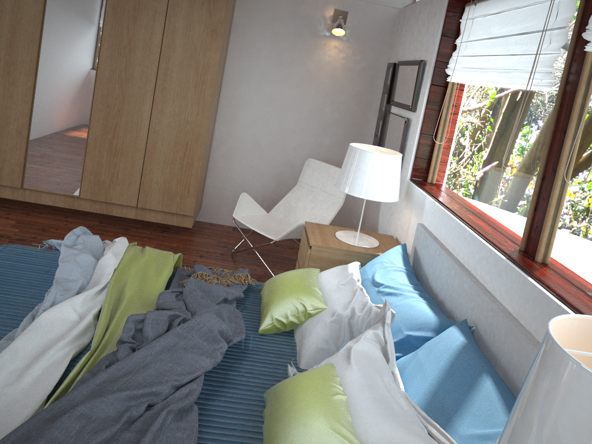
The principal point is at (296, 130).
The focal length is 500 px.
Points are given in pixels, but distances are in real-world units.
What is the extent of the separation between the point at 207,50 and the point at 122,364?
2.55 metres

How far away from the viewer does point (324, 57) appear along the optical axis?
444cm

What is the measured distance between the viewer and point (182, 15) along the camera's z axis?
3753 millimetres

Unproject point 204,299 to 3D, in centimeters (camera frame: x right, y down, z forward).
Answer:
(-40, 74, 221)

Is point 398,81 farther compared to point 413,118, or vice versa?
point 398,81

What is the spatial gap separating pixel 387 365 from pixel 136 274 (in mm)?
1287

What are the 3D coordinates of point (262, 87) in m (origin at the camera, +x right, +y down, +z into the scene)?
(-0.30, -0.38, 4.44)

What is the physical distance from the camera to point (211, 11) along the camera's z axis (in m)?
3.76

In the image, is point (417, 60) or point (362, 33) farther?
point (362, 33)

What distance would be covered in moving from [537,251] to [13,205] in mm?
3867

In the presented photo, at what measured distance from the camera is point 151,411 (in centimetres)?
148

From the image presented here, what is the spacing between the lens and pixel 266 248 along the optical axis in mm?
4192

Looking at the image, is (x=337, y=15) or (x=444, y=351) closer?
(x=444, y=351)

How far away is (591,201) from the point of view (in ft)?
5.79

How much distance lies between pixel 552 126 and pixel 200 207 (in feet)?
10.3

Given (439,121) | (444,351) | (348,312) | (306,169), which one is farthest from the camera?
(306,169)

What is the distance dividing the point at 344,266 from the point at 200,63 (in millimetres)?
1929

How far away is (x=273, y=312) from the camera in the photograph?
7.45 feet

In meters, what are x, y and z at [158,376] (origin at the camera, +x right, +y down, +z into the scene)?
(-0.45, 0.79, 1.63)

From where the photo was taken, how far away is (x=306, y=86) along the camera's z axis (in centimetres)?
446

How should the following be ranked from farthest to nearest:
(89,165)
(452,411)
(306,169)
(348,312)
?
1. (306,169)
2. (89,165)
3. (348,312)
4. (452,411)

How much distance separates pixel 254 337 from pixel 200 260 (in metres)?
1.56

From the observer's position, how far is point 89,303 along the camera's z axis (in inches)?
85.5
